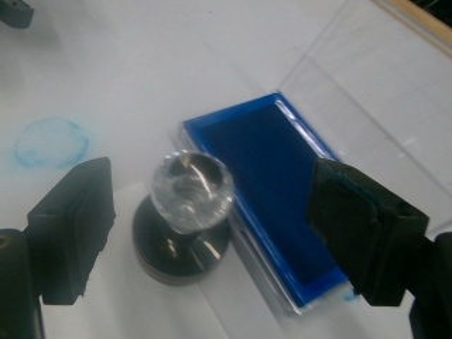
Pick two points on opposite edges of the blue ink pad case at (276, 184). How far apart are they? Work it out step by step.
Real size ≈ 13.4 cm
Opposite edges: (242, 104), (324, 293)
Apparent size = √((324 − 242)² + (293 − 104)²) = 206 px
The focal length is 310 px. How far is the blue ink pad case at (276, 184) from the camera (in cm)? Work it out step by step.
Distance from the camera = focal length × real size / apparent size = 310 × 13.4 / 206 = 20.2 cm
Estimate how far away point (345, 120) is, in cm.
25.2
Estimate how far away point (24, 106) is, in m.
0.226
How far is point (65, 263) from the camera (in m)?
0.070
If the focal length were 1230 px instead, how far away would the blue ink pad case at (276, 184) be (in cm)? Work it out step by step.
Distance from the camera = focal length × real size / apparent size = 1230 × 13.4 / 206 = 80.0 cm
